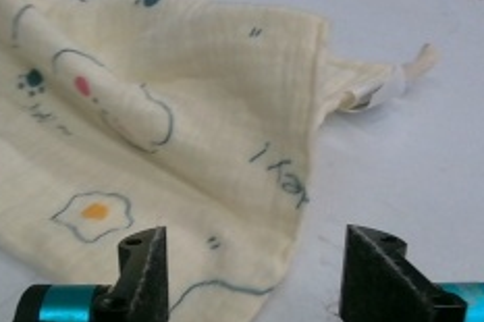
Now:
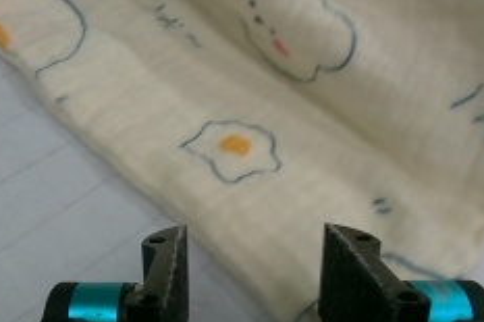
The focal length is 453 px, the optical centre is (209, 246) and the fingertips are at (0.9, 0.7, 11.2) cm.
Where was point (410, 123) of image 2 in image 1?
[222, 177]
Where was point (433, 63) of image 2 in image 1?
[232, 131]
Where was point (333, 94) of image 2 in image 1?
[169, 160]
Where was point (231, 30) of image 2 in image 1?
[94, 118]
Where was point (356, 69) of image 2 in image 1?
[176, 142]
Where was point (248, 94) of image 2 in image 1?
[108, 168]
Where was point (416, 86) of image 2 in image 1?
[222, 149]
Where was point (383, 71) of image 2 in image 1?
[195, 141]
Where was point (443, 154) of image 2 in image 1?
[250, 197]
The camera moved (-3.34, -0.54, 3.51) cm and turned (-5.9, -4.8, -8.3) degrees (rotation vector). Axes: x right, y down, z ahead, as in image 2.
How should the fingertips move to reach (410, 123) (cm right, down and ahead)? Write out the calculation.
In image 1: (222, 177)
Lens distortion: small
Without the rotation = (222, 177) rotated by (5.9, 4.8, 8.3) degrees = (274, 133)
Parallax in x = 274 − 410 = -136 px
Pixels from centre = 274 − 209 = 65 px
Depth = (focal length × move right − pixels from centre × move ahead) ÷ parallax = (453 × (-3.34) − 65 × 3.51) ÷ (-136) = (-1513.02 − 228.15) ÷ (-136) = -1741.17 ÷ (-136) = 12.8 cm
Right of the camera = (x − centre x) × depth ÷ focal length = (410 − 209) × 12.8 ÷ 453 = 5.7 cm
Down from the camera = (y − centre y) × depth ÷ focal length = (123 − 246) × 12.8 ÷ 453 = -3.5 cm
From the fingertips = (right, down, depth) − fingertips = (5.7, -3.5, 12.8) − (0.9, 0.7, 11.2) = (4.8, -4.2, 1.6) cm
Would closing now pinch that exact spot? no
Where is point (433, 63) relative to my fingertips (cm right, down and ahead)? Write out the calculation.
In image 1: (232, 131)
Lens distortion: small
Without the rotation = (232, 131) rotated by (5.9, 4.8, 8.3) degrees = (292, 86)
Parallax in x = 292 − 433 = -141 px
Pixels from centre = 292 − 209 = 83 px
Depth = (focal length × move right − pixels from centre × move ahead) ÷ parallax = (453 × (-3.34) − 83 × 3.51) ÷ (-141) = (-1513.02 − 291.33) ÷ (-141) = -1804.35 ÷ (-141) = 12.8 cm
Right of the camera = (x − centre x) × depth ÷ focal length = (433 − 209) × 12.8 ÷ 453 = 6.3 cm
Down from the camera = (y − centre y) × depth ÷ focal length = (63 − 246) × 12.8 ÷ 453 = -5.2 cm
From the fingertips = (right, down, depth) − fingertips = (6.3, -5.2, 12.8) − (0.9, 0.7, 11.2) = (5.4, -5.9, 1.6) cm
Would closing now pinch that exact spot? no
